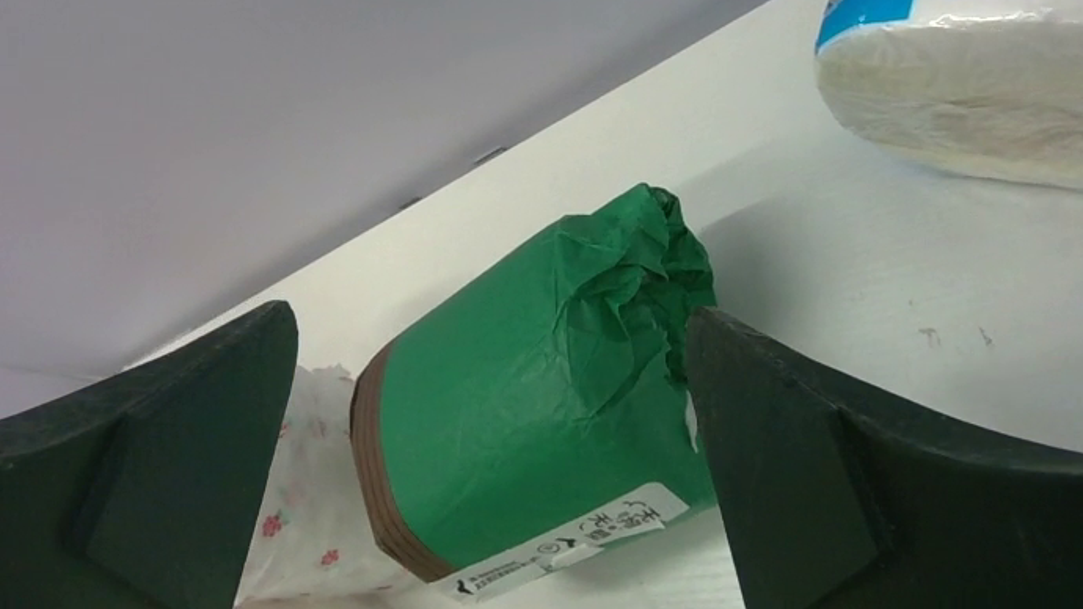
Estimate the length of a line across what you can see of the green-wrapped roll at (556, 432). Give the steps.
True span ≈ 10.2 cm
Edge pixels: (489, 268), (602, 544)
Span in pixels = √((602 - 489)² + (544 - 268)²) = 298 px
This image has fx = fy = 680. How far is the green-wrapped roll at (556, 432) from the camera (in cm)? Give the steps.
Depth = focal length · true span / span in pixels = 680 · 10.2 / 298 = 23.3 cm
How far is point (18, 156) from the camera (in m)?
0.41
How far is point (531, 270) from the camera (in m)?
0.23
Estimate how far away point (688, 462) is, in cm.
21.3
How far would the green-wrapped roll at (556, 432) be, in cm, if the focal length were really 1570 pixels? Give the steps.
Depth = focal length · true span / span in pixels = 1570 · 10.2 / 298 = 53.7 cm
